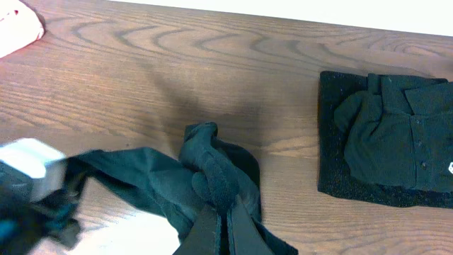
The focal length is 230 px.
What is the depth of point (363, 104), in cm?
42.0
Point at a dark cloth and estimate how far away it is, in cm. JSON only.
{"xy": [338, 184], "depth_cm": 43.6}
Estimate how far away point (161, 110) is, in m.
0.512
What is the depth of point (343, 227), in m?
0.453
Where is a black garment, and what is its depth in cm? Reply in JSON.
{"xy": [395, 116], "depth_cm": 41.5}
